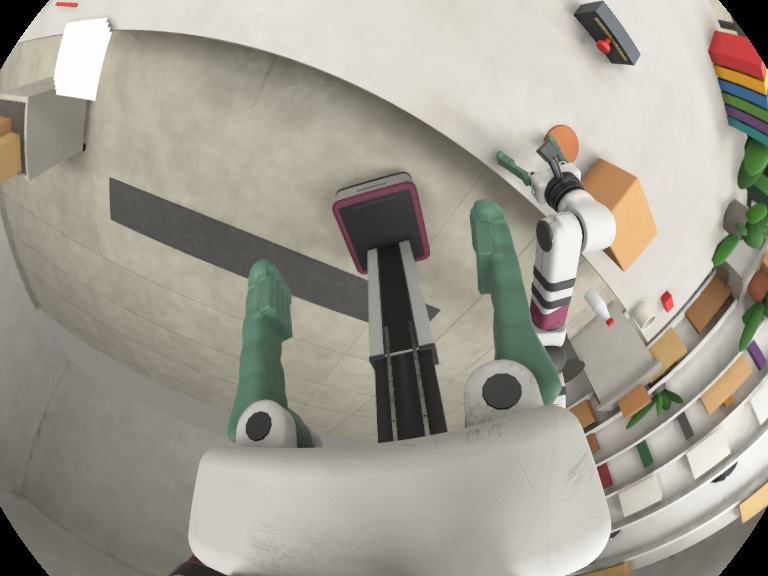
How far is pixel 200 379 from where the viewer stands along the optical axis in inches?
98.69

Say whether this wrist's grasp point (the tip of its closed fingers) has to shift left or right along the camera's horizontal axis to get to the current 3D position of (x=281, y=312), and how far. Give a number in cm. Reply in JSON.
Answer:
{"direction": "left", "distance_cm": 4.1}

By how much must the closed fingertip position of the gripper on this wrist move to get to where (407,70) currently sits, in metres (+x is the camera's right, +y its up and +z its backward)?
(0.045, 0.339, -0.201)

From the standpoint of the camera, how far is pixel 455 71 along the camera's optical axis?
0.335 meters

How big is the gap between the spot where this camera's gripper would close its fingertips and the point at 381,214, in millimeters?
1067

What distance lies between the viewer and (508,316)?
0.071 m

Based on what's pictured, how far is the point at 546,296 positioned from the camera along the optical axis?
0.338 m

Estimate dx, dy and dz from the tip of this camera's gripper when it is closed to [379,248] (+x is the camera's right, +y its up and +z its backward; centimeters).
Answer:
(-1.5, 16.6, -110.6)

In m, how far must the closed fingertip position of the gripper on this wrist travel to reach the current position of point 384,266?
0.991

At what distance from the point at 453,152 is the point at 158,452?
6.016 m

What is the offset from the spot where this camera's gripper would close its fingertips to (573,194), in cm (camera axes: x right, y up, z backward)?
(27.8, 11.5, -16.4)

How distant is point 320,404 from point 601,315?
9.589 feet

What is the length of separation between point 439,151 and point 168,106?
1.496 m

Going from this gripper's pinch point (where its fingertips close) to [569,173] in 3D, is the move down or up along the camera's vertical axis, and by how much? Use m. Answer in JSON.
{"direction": "up", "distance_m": 0.156}

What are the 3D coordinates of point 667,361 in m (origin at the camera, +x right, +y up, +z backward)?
(2.795, -0.725, -1.470)

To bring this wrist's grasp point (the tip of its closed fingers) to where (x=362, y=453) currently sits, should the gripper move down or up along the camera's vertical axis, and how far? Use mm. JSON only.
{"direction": "down", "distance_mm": 49}

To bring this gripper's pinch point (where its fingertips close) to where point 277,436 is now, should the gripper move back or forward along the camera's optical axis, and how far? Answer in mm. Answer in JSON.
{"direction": "back", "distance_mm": 76}

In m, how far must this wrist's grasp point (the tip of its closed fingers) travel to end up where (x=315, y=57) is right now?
0.411

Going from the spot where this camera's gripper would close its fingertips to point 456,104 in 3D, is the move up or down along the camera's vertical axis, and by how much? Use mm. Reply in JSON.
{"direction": "up", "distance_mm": 300}

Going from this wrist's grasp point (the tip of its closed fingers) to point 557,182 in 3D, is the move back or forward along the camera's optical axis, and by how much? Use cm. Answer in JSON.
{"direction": "forward", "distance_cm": 18.6}
